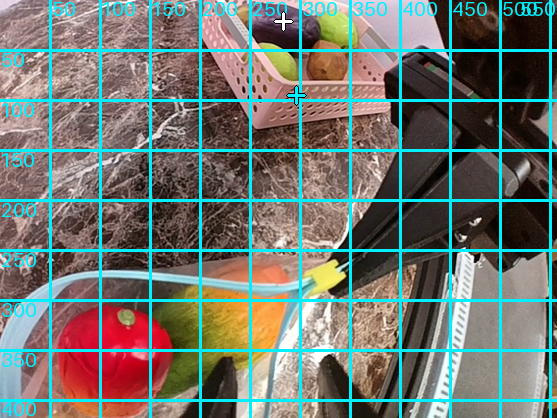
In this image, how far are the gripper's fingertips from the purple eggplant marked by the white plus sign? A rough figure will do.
16 inches

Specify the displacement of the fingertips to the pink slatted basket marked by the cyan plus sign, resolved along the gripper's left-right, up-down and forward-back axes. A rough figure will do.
right by 1 inch, up by 3 inches, forward by 10 inches

